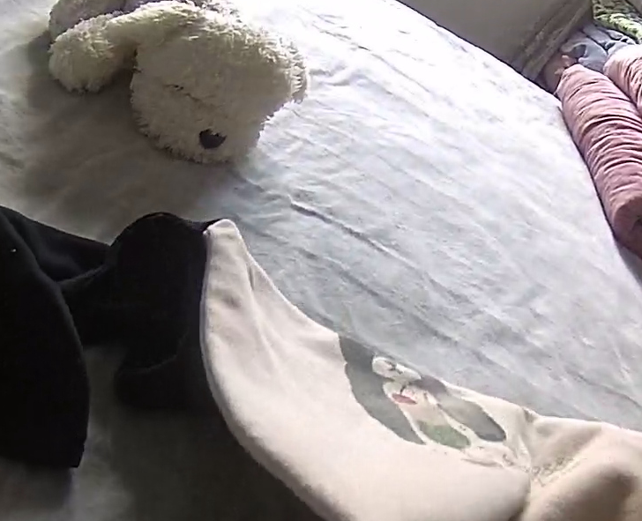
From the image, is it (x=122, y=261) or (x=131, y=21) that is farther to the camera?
(x=131, y=21)

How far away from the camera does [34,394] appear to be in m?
0.270

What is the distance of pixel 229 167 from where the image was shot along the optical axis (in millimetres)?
538

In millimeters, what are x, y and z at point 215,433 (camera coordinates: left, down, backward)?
(55, 87, -326)

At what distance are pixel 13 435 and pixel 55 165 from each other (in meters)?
0.224

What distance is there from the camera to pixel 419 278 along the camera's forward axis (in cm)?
54.4

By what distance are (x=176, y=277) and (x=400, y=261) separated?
0.240 m

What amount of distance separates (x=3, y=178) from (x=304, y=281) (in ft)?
0.721

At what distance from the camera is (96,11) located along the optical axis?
0.554 m

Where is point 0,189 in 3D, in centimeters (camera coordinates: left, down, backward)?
(20.4, -5.4, -38.8)

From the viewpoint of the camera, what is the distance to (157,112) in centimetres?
49.4

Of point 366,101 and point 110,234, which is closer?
point 110,234

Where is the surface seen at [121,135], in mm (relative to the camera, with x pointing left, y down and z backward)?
(154, -101, -492)

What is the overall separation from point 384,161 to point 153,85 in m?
0.275

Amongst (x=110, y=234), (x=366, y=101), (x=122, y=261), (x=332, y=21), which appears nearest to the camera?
(x=122, y=261)

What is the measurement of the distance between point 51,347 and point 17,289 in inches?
1.20

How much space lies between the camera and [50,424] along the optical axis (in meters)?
0.269

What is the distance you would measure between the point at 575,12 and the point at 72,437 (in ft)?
7.471

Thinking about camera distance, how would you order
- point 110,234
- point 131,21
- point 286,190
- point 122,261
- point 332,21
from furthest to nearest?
1. point 332,21
2. point 286,190
3. point 131,21
4. point 110,234
5. point 122,261

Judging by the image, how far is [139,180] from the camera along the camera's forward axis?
46.0cm

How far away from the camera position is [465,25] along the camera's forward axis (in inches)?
92.99

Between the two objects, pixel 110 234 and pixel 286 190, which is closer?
pixel 110 234

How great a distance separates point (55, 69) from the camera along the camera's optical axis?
1.635 ft
